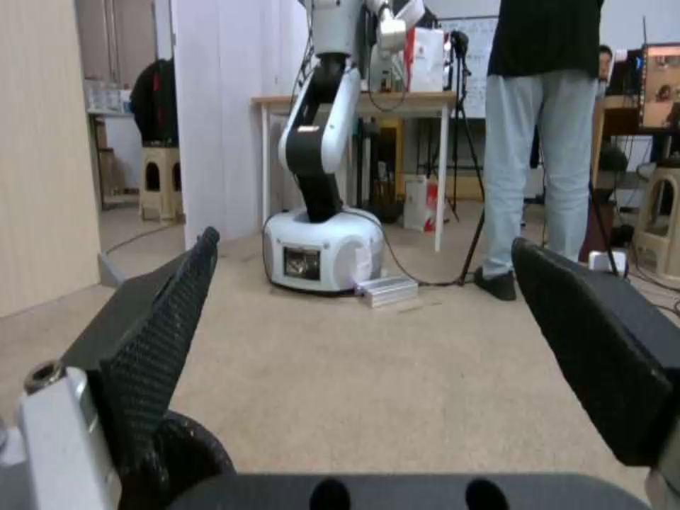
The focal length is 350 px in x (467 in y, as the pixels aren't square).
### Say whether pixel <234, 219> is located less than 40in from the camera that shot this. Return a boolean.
false

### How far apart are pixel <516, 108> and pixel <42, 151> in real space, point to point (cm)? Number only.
180.9

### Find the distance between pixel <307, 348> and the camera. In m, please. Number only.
1.053

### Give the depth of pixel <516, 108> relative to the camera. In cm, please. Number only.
126.1

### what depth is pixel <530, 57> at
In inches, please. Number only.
47.7

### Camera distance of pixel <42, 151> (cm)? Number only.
133.3

